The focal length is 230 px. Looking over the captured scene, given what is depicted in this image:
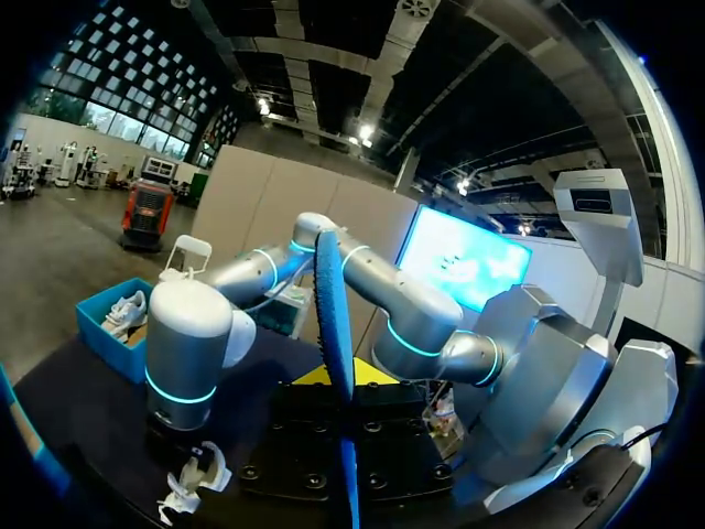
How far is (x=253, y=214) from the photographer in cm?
234.9

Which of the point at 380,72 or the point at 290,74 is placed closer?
the point at 380,72

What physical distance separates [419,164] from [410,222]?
17.563 feet

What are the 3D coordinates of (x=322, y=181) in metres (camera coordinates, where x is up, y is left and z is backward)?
(0.905, 0.276, -2.253)

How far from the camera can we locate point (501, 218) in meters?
6.514

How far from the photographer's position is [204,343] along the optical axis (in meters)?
0.181

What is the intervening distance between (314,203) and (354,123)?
511.4cm

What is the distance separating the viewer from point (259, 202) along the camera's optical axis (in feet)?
7.646

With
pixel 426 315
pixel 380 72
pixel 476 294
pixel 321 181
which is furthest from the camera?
pixel 380 72

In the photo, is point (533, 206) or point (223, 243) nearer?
point (223, 243)

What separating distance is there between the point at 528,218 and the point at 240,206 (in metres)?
7.975

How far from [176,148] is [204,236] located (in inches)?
219.20

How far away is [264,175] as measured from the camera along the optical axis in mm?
2290

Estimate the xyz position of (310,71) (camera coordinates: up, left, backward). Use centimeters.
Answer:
(475.1, 93.6, -400.1)

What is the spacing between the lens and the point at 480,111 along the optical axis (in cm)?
334.7

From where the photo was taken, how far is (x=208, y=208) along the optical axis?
7.604 feet

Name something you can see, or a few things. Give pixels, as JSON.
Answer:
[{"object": "shoe", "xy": [190, 479]}]

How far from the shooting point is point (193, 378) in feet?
0.601
